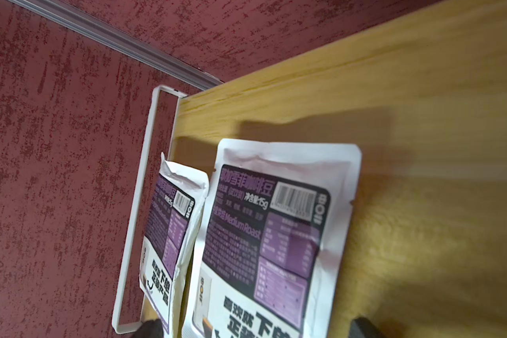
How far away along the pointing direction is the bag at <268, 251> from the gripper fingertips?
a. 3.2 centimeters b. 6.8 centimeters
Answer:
a
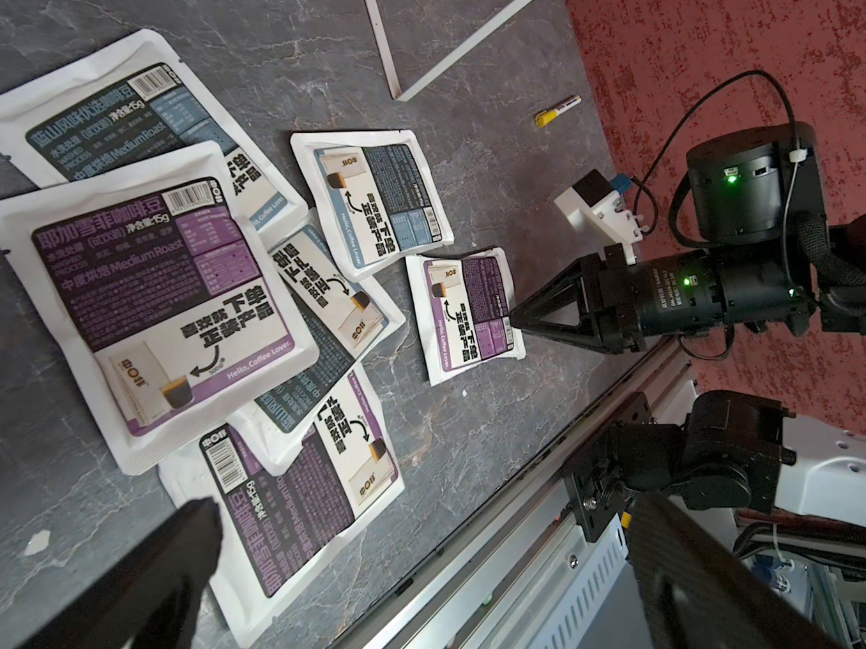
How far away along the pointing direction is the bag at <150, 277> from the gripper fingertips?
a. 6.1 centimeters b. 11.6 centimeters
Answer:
b
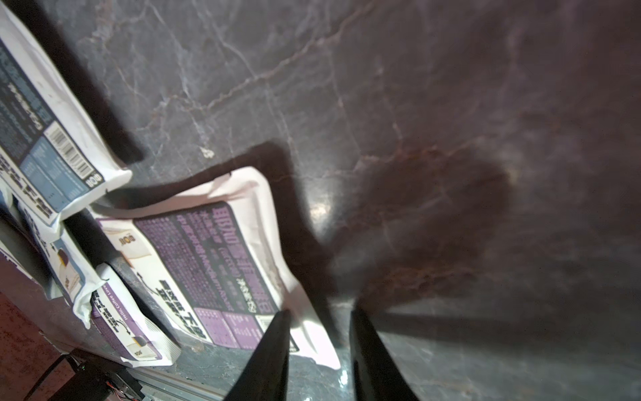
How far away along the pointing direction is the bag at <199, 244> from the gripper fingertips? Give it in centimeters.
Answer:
1.0 centimeters
